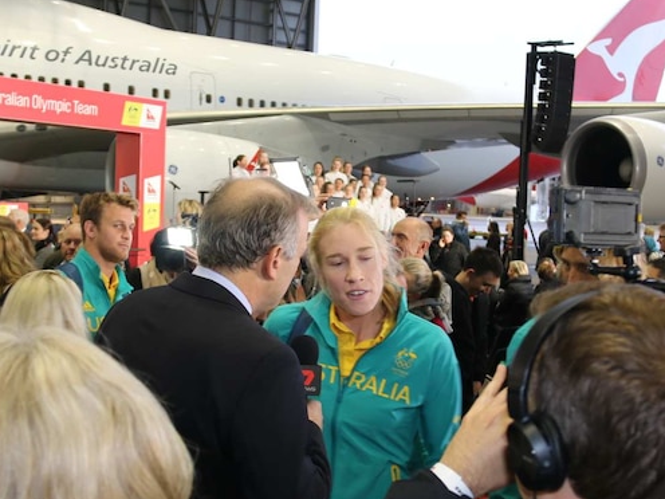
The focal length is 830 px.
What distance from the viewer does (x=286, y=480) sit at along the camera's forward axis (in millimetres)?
1571

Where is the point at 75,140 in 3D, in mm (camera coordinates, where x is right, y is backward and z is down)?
(-3496, -11432, -1480)

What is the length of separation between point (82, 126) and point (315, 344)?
6.35 meters

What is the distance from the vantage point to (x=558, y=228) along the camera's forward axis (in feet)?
8.19

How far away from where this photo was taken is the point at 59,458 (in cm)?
84

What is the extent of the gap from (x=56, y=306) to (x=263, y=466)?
1194 mm

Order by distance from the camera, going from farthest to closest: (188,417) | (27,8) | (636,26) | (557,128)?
(636,26) → (27,8) → (557,128) → (188,417)

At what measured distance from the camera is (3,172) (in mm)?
11870

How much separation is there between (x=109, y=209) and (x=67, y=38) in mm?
9159

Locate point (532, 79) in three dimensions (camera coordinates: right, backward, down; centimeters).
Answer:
(132, -553, -112)

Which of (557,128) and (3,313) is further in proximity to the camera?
(557,128)

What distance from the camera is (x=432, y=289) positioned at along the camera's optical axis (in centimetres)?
382

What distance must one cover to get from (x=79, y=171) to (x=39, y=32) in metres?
2.03

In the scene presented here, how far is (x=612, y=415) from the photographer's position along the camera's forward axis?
0.89m

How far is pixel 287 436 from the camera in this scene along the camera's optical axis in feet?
5.17

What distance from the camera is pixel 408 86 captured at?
49.8 ft

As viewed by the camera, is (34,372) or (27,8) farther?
(27,8)

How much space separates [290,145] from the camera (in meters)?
12.1

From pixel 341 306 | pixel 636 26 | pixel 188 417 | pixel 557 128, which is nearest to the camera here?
pixel 188 417

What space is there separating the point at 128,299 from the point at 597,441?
1303 millimetres

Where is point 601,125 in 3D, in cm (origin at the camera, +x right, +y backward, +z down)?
(181, -561, -83)

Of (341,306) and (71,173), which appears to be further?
(71,173)

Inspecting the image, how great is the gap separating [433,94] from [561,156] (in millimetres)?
9950
